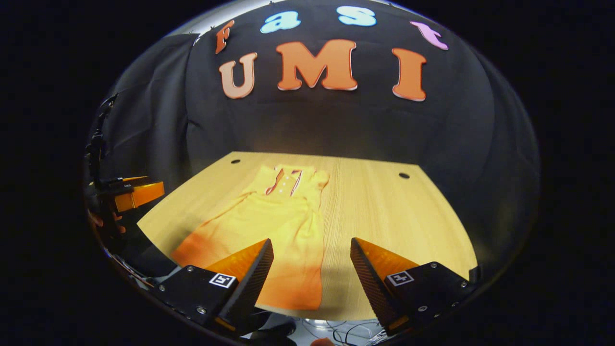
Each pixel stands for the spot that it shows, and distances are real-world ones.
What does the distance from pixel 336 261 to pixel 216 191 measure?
1.537 feet

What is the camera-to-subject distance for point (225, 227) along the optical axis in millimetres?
326

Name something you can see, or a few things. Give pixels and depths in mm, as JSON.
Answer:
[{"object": "table", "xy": [384, 211], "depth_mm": 383}]

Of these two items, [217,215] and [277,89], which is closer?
[217,215]

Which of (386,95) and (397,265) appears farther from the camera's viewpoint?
(386,95)

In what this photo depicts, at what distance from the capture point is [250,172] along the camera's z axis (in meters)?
0.615

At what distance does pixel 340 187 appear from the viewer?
1.679ft

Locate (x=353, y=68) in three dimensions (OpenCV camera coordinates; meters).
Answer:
(0.180, -0.497, 0.453)

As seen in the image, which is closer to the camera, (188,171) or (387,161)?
(387,161)

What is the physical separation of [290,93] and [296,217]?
0.586 meters

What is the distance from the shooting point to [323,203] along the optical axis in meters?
0.434

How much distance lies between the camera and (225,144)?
0.799 metres

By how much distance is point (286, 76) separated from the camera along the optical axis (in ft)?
1.762

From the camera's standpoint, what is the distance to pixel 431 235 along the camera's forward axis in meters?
0.270

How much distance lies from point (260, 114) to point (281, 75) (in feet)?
0.827

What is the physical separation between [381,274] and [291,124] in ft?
2.416

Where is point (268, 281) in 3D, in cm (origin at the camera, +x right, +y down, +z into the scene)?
(-7.3, 21.7, 21.4)

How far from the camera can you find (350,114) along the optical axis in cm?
60.0
